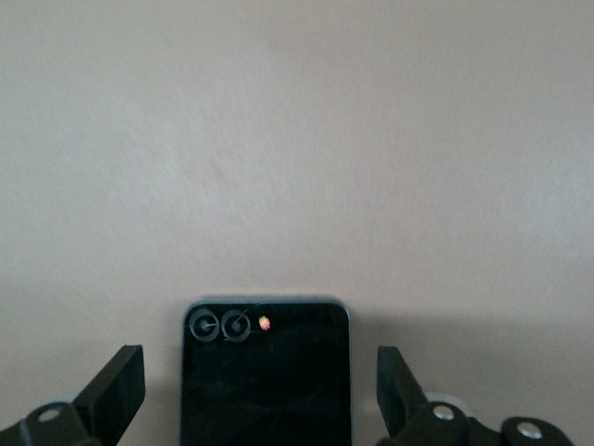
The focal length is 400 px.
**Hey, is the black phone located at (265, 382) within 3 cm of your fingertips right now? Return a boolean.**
True

